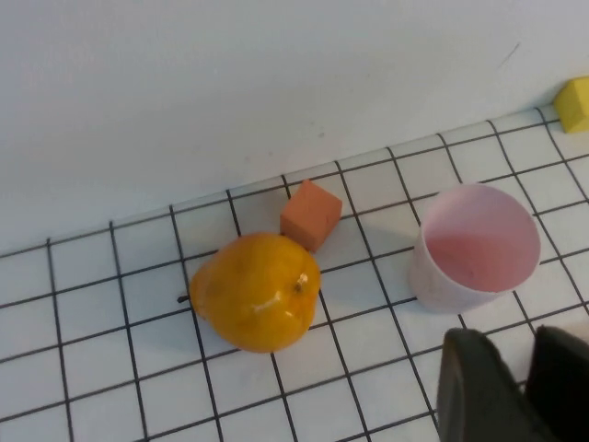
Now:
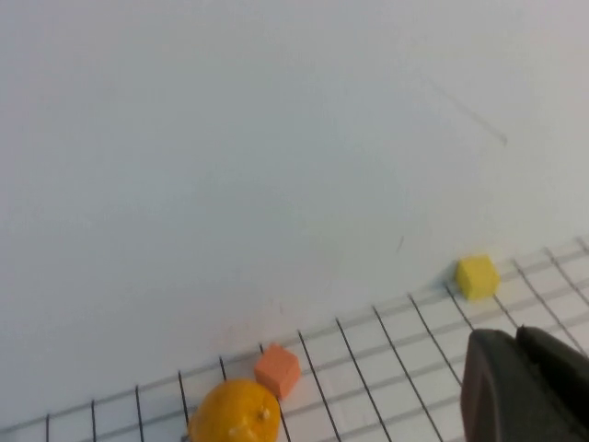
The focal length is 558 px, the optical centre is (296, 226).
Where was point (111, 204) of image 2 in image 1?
out of view
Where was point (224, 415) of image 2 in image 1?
[248, 288]
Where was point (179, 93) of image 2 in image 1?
out of view
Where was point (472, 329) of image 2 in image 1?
[570, 172]
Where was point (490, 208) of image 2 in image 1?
out of view
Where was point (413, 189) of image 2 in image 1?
out of view
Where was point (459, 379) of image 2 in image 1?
[550, 240]
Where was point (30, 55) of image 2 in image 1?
out of view
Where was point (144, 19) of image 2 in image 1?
out of view
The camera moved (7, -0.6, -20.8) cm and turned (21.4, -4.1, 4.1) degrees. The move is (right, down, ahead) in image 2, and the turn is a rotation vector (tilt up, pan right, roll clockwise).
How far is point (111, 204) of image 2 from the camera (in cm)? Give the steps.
Same point in image 1: out of view, so can't triangulate
Estimated depth ~ 46.9 cm
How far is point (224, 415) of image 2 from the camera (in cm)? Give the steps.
Same point in image 1: (248, 288)
Lens distortion: small
Corrected for the turn = (248, 288) rotated by (-21.4, 4.1, -4.1) degrees = (298, 521)
Shift in y = 521 - 415 = 106 px
Pixels from centre = 521 - 226 = 295 px
Depth = (focal length * move down - pixels from centre * move ahead) / shift = (558 * (-0.6) - 295 * (-20.8)) / 106 = (-334.8 - (-6136)) / 106 = 5801.2 / 106 = 54.7 cm
